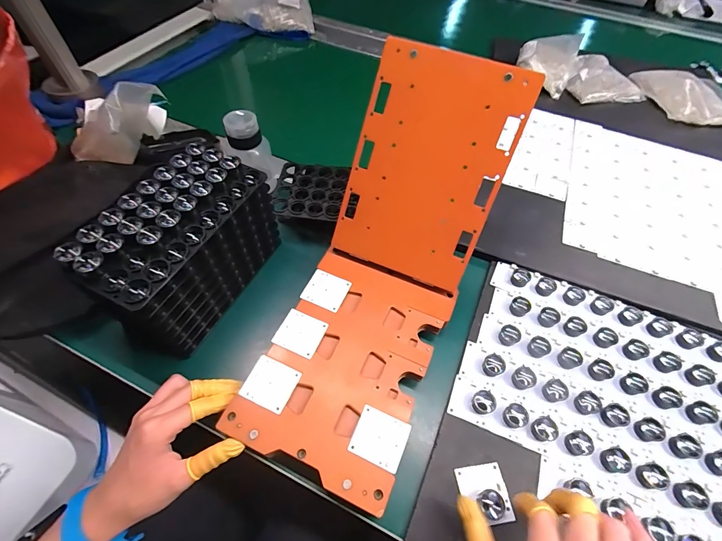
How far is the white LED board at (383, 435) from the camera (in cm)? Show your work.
Edge pixels: (355, 427), (403, 451)
Real size ≈ 5.1 cm
Apparent size = √((403 − 355)² + (451 − 427)²) = 54 px
Focal length ≈ 350 px
Depth = focal length × real size / apparent size = 350 × 5.1 / 54 = 33.1 cm
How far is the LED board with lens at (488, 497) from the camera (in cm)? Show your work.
Edge pixels: (476, 464), (495, 525)
Real size ≈ 5.9 cm
Apparent size = √((495 − 476)² + (525 − 464)²) = 64 px
Depth = focal length × real size / apparent size = 350 × 5.9 / 64 = 32.3 cm
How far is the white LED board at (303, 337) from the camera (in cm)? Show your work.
Edge pixels: (281, 324), (320, 342)
Real size ≈ 4.7 cm
Apparent size = √((320 − 281)² + (342 − 324)²) = 43 px
Depth = focal length × real size / apparent size = 350 × 4.7 / 43 = 38.3 cm
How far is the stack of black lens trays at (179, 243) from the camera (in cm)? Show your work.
Edge pixels: (263, 172), (125, 330)
Real size ≈ 23.5 cm
Apparent size = √((263 − 125)² + (330 − 172)²) = 210 px
Depth = focal length × real size / apparent size = 350 × 23.5 / 210 = 39.2 cm
